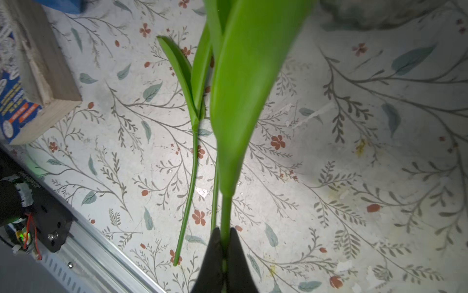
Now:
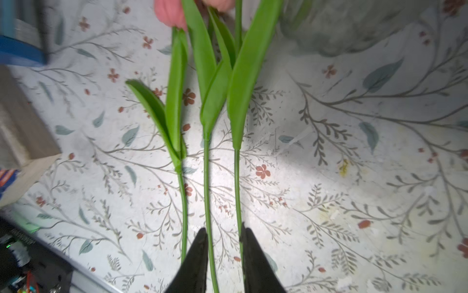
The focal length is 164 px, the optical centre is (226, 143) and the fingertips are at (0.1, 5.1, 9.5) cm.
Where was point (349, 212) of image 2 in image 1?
[359, 193]
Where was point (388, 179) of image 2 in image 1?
[404, 164]
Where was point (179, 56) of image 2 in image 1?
[215, 10]
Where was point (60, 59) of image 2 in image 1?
[96, 8]
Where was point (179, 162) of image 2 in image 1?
[197, 122]
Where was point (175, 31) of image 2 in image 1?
out of view
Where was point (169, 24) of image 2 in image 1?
out of view
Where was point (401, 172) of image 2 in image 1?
[418, 159]
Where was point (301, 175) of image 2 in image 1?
[316, 150]
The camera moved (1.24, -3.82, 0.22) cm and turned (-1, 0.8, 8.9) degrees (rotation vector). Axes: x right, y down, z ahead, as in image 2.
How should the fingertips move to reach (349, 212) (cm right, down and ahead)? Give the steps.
Match in image 1: (359, 193)
Lens distortion: small
Corrected for the turn = (359, 193) rotated by (1, -0.8, -8.9) degrees = (361, 169)
Disparity in y = 169 - 212 = -43 px
Pixels from centre = 169 - 143 = 26 px
Depth = (focal length * move down - pixels from centre * move ahead) / disparity = (164 * (-3.82) - 26 * 0.22) / (-43) = (-626.48 - 5.72) / (-43) = -632.2 / (-43) = 14.7 cm
Right of the camera ≈ 11.0 cm
Down from the camera ≈ 5.7 cm
Offset = (right, down, depth) - fingertips = (11.0, 5.7, 14.7) - (0.1, 5.1, 9.5) = (10.9, 0.6, 5.2) cm
Between the fingers? no
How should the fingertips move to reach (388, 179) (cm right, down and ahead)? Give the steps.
Match in image 1: (404, 164)
Lens distortion: small
Corrected for the turn = (404, 164) rotated by (1, -0.8, -8.9) degrees = (400, 134)
Disparity in y = 134 - 179 = -45 px
Pixels from centre = 134 - 143 = -9 px
Depth = (focal length * move down - pixels from centre * move ahead) / disparity = (164 * (-3.82) - (-9) * 0.22) / (-45) = (-626.48 - (-1.98)) / (-45) = -624.5 / (-45) = 13.9 cm
Right of the camera ≈ 13.8 cm
Down from the camera ≈ 2.8 cm
Offset = (right, down, depth) - fingertips = (13.8, 2.8, 13.9) - (0.1, 5.1, 9.5) = (13.7, -2.3, 4.4) cm
Between the fingers? no
